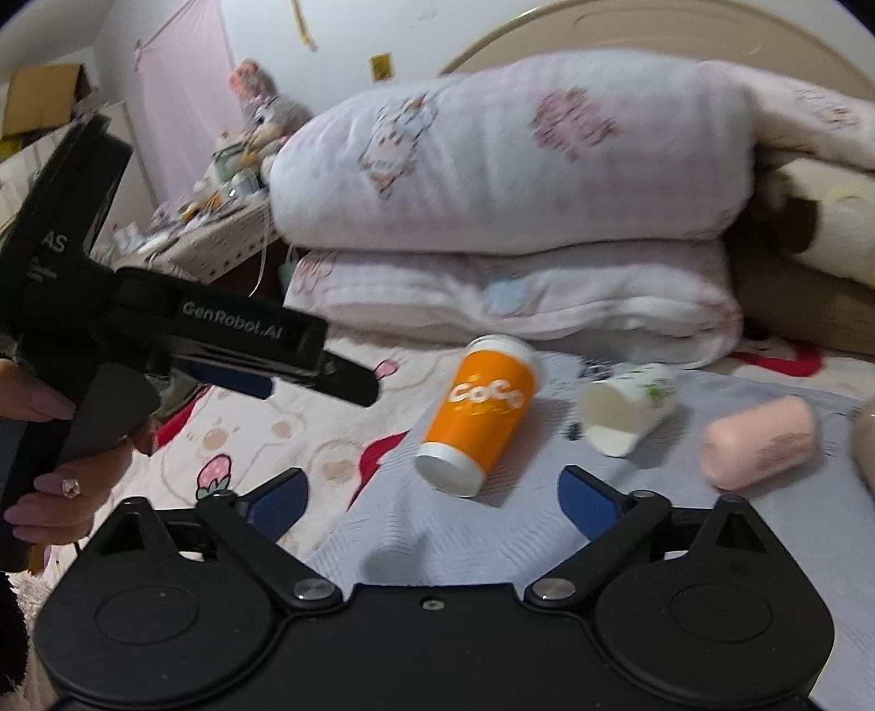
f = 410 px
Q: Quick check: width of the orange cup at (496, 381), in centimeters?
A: My estimate is 6 centimeters.
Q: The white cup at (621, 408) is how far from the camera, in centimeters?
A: 30 centimeters from the camera.
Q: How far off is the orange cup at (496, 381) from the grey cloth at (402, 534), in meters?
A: I get 0.15 meters.
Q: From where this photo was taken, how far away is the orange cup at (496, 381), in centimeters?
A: The orange cup at (496, 381) sits about 34 centimeters away.
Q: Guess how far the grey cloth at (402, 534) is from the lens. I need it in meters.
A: It's about 0.31 meters away.
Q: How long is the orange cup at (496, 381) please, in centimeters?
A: around 15 centimeters
